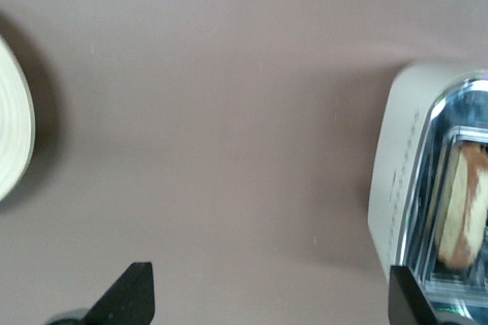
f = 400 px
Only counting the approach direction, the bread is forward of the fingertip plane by 7.1 inches.
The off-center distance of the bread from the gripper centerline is 6.2 inches to the right.
